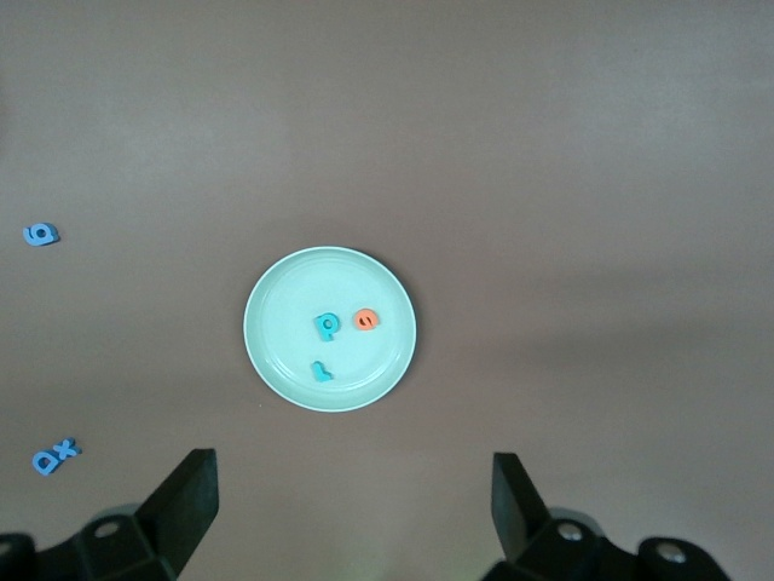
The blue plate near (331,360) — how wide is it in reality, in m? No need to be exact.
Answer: around 0.20 m
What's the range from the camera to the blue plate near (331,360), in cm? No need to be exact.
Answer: around 57 cm
